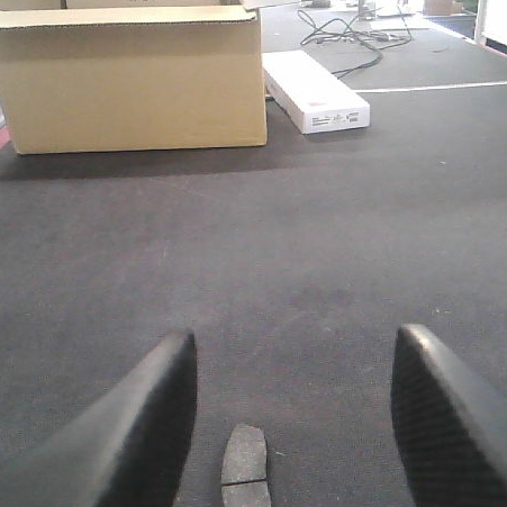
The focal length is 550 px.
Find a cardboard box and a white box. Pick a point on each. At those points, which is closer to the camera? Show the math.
Cardboard box: pixel (114, 78), depth: about 94.0 cm
White box: pixel (318, 102), depth: about 110.1 cm
Depths: 94.0 < 110.1
Answer: cardboard box
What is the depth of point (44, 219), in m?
0.781
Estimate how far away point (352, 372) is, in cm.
50.0
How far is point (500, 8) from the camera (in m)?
1.744
